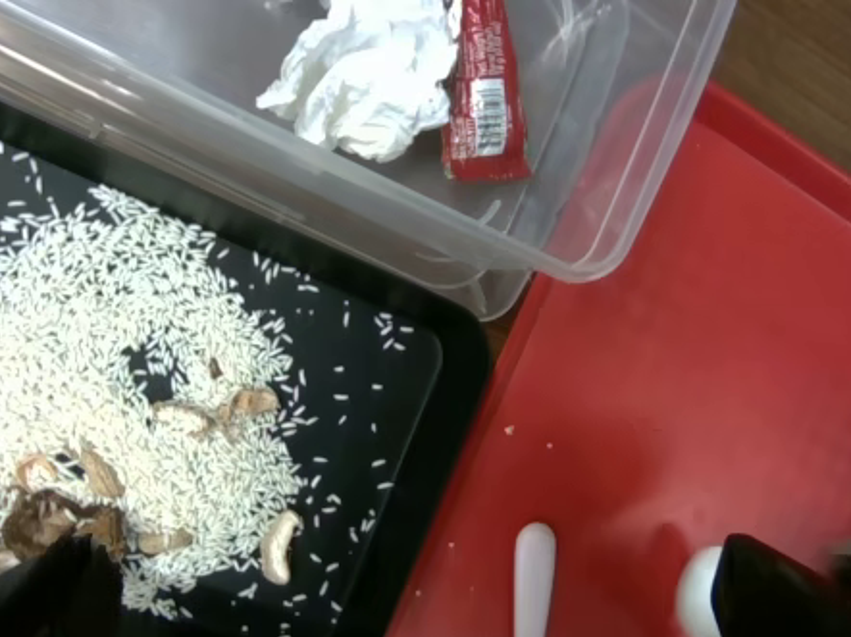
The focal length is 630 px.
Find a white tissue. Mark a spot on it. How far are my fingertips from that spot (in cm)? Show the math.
Where the fingertips would meet: at (410, 569), depth ≈ 9.5 cm
White tissue: at (359, 89), depth ≈ 26.0 cm
Forward = object depth - fingertip depth = 26.0 - 9.5 = 16.5 cm
Right of the fingertips ≈ -2.3 cm
Down from the fingertips ≈ -14.2 cm
Distance = sqrt(forward^2 + right^2 + down^2) = sqrt(16.5^2 + (-2.3)^2 + (-14.2)^2) = 21.9 cm
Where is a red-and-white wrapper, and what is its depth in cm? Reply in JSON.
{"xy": [486, 131], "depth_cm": 28.0}
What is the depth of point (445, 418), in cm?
29.3
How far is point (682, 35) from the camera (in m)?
0.23
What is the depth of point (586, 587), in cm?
32.7
